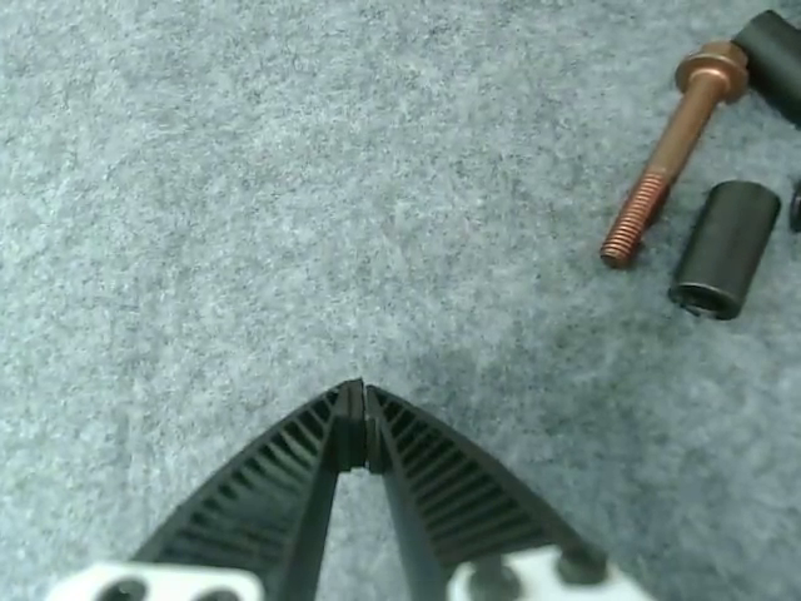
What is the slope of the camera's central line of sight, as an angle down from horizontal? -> roughly 67°
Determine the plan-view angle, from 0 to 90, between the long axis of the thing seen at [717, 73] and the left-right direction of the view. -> roughly 63°
